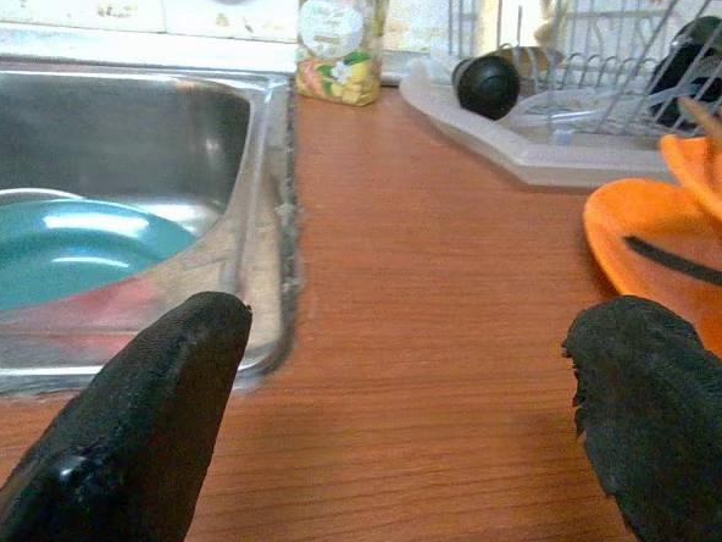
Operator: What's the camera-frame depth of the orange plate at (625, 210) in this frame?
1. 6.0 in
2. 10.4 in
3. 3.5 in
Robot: 2.
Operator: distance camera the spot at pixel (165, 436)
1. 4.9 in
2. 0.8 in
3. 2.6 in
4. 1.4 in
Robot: 3.
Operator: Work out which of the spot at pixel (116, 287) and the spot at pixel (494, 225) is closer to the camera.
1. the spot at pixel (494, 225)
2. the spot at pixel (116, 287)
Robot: 2.
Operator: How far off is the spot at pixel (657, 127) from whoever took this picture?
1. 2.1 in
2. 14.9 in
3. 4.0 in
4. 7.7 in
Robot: 2.
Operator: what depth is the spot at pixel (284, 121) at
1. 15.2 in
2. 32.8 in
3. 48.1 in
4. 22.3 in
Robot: 1.
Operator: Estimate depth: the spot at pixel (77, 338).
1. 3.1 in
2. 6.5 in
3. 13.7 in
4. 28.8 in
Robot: 2.
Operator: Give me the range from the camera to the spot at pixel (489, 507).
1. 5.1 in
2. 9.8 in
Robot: 1.
